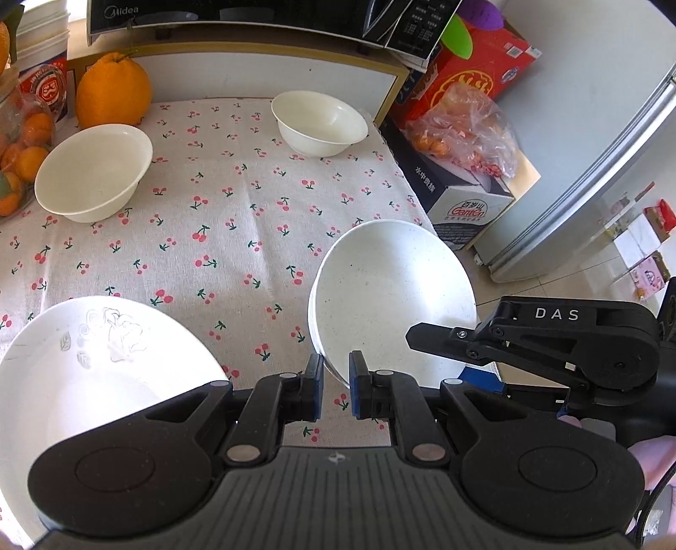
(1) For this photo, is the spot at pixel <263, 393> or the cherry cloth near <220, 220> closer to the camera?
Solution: Pretty sure it's the spot at pixel <263, 393>.
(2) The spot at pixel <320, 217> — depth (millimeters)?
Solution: 298 mm or so.
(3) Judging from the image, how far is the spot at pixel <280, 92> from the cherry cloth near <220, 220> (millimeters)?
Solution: About 263 mm apart.
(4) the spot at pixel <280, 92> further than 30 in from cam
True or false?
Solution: false
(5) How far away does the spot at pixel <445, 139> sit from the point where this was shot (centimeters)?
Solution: Maybe 54 cm.
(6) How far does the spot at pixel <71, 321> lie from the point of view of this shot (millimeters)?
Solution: 142 mm from the camera.
